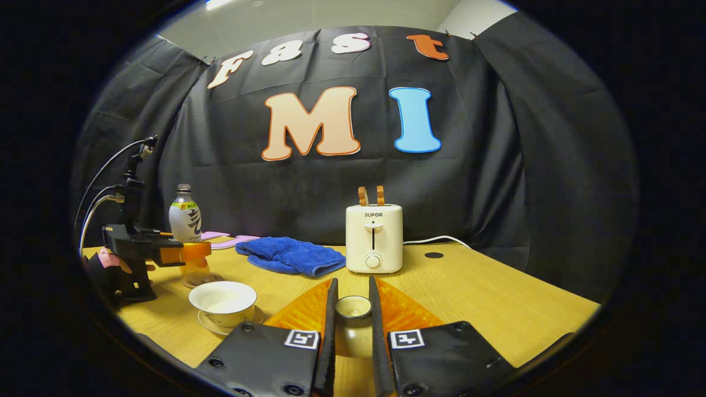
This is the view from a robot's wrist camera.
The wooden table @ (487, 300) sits 20.8 centimeters from the camera.
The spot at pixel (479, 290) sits 24.8 centimeters from the camera.
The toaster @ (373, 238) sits 38.4 centimeters from the camera.
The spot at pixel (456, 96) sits 56.5 centimeters from the camera.
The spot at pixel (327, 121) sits 64.2 centimeters from the camera.
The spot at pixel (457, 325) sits 6.0 centimeters from the camera.
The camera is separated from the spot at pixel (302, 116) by 64.8 centimeters.
